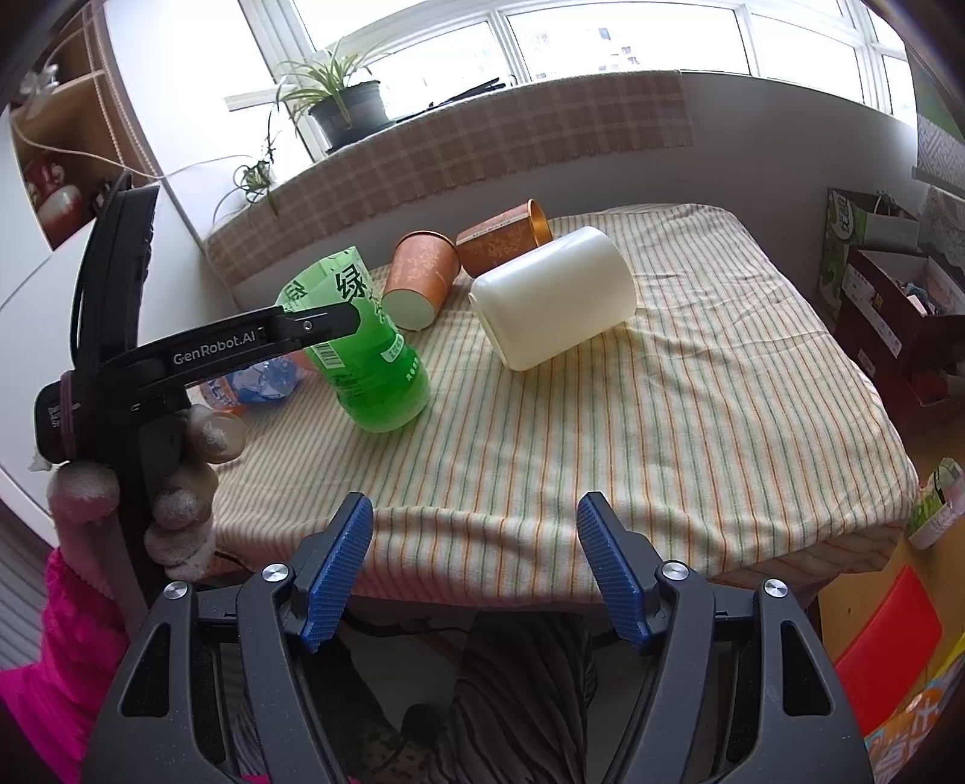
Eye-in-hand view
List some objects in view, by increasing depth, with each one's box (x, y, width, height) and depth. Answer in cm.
1. white plastic container: [469, 227, 167, 144]; 21.3 cm
2. orange paper cup: [382, 231, 78, 99]; 32.1 cm
3. orange paper cup: [455, 200, 97, 78]; 32.6 cm

